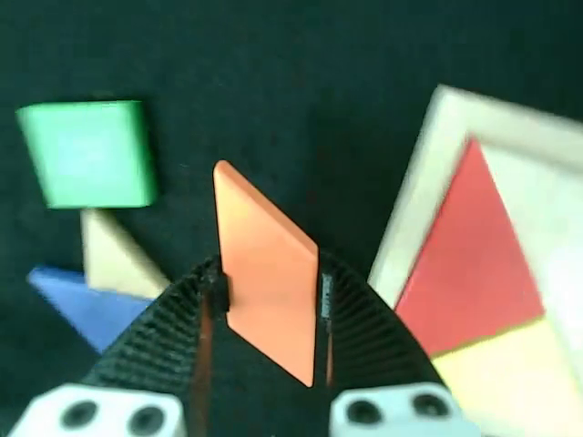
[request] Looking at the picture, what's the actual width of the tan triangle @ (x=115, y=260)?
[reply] 3.7 centimeters
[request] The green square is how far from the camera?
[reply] 14.7 centimeters
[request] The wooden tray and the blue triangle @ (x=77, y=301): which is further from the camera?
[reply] the blue triangle
